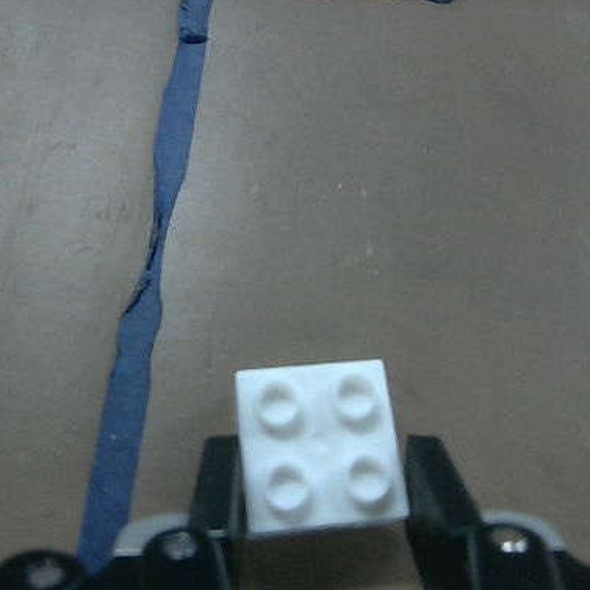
open gripper how much for the white block seen at [316, 423]?
31 millimetres
Compute the depth of the white block seen at [316, 423] in camera coordinates.
148 millimetres
